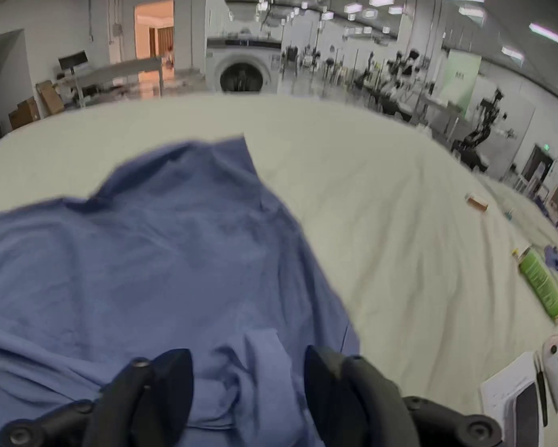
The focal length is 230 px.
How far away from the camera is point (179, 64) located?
490.0 centimetres

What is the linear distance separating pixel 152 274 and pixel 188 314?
5.1cm

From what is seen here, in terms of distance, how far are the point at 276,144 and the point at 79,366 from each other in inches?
15.51

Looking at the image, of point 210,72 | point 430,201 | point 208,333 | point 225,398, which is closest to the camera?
point 225,398

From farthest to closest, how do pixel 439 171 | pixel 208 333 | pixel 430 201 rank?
pixel 439 171 > pixel 430 201 > pixel 208 333

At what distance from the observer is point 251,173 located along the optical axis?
10.40 inches

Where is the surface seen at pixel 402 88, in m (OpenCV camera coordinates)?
(2.466, -2.677, 3.634)

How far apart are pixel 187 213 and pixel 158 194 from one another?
44 millimetres

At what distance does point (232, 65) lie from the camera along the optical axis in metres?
1.54

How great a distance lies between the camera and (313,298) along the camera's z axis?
0.18 m

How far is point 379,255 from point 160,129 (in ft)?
1.46

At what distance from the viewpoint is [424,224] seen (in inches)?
11.31

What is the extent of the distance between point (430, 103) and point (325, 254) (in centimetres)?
514.9

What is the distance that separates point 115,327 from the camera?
0.13 m

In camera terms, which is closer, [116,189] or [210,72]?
[116,189]

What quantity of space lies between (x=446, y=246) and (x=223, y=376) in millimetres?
311

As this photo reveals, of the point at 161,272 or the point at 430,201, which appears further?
the point at 430,201

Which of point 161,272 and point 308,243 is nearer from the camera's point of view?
point 161,272

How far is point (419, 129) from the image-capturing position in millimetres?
3400

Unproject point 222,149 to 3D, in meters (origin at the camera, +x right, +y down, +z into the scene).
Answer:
(-0.066, -0.091, 0.264)

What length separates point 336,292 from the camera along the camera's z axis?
0.611 feet

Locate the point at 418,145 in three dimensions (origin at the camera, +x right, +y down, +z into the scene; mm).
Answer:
(426, -244, 599)

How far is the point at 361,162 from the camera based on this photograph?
0.39m
